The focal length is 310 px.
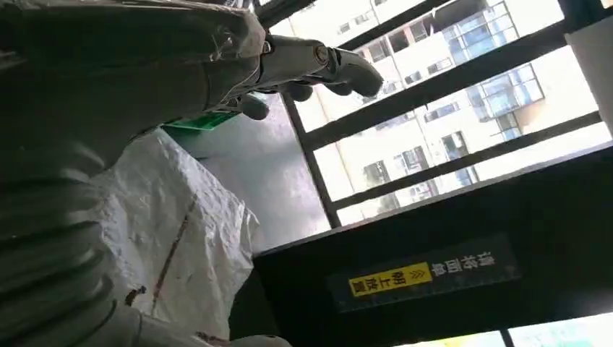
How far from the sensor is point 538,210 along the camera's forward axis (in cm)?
29.6

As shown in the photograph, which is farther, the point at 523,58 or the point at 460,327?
the point at 523,58

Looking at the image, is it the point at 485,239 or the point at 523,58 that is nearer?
the point at 485,239

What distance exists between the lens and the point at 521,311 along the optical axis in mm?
304

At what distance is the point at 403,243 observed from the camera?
13.63 inches

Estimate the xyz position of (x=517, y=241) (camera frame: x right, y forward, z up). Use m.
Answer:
(0.204, 0.304, -0.067)

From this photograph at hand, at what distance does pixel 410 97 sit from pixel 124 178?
2068mm

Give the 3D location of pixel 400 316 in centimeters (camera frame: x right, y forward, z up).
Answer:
(10.0, 34.9, -16.1)

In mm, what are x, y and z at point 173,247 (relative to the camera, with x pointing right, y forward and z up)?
(-139, 308, -73)

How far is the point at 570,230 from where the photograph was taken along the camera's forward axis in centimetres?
28.7

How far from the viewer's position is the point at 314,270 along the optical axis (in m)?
0.387

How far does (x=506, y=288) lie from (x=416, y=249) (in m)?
0.094

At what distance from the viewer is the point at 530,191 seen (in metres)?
0.298

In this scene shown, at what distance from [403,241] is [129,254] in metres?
0.273

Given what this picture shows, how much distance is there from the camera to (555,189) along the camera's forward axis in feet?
0.953

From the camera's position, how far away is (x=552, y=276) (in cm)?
29.4

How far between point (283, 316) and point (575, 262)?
1.066ft

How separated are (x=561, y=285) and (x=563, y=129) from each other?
198.4 cm

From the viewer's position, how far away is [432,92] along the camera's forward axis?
2.044m

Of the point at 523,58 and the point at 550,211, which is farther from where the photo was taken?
the point at 523,58

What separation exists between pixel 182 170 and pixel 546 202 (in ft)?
1.260
